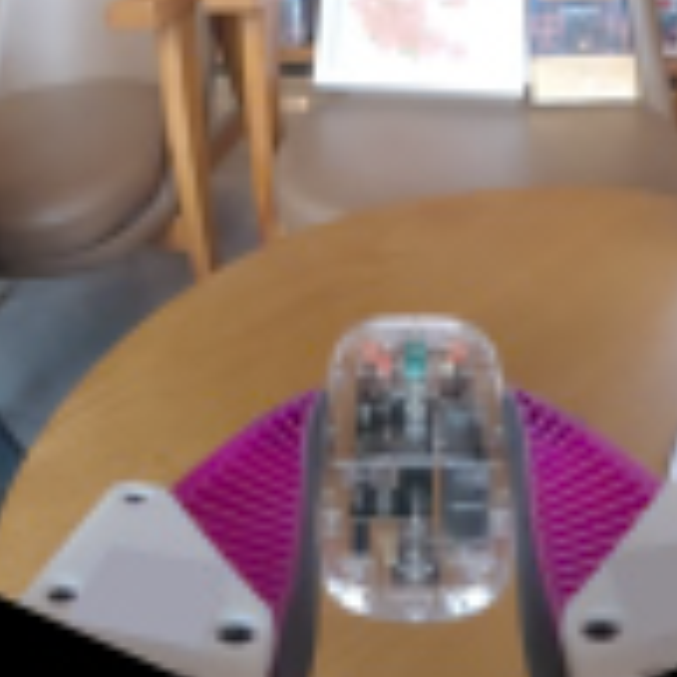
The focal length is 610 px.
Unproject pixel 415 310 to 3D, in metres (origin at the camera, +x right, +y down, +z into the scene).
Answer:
(0.047, -0.017, 0.375)

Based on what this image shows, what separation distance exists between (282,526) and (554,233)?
1.196 feet

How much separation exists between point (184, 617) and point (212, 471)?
4.4 centimetres

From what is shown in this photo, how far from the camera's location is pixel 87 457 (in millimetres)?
312

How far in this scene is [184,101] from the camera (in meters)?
0.714

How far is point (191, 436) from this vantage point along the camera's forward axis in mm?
321

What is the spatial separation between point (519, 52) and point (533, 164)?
0.227 m

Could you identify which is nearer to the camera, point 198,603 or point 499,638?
point 198,603

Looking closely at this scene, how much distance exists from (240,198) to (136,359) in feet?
3.565

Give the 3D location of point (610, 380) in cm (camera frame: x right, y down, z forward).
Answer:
(15.0, 3.0, 32.1)

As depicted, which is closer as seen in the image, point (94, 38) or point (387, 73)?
point (387, 73)

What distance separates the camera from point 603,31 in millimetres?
722

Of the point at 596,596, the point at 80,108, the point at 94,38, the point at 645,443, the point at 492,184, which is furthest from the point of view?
the point at 94,38

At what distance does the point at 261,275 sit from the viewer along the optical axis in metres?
0.409

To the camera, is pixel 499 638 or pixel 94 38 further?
pixel 94 38

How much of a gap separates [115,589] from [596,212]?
0.430m

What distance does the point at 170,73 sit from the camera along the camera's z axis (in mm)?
687

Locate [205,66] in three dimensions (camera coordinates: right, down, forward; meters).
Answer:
(-0.201, -0.378, 0.804)

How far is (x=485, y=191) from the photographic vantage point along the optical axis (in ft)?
1.494

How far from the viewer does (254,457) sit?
5.06 inches

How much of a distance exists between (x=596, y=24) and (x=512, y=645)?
0.807 meters

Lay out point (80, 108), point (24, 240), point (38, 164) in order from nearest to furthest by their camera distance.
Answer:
1. point (24, 240)
2. point (38, 164)
3. point (80, 108)

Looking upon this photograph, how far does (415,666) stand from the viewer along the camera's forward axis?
230mm
